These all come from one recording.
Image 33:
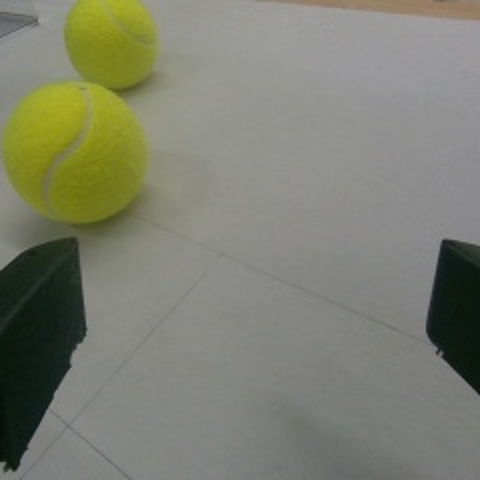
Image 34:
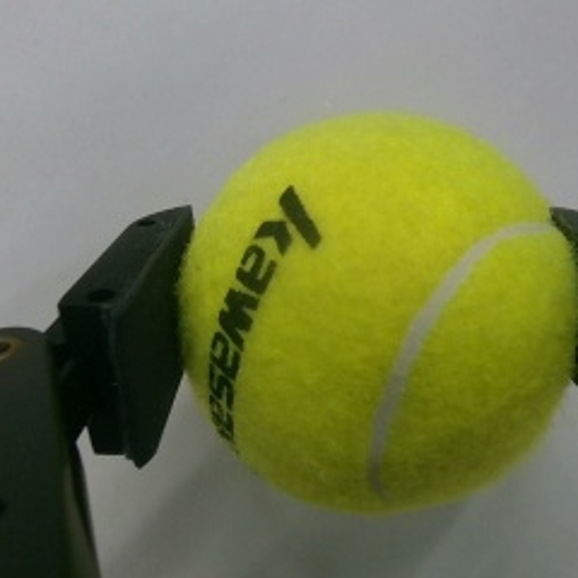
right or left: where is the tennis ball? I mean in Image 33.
Left.
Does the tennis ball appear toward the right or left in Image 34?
Right.
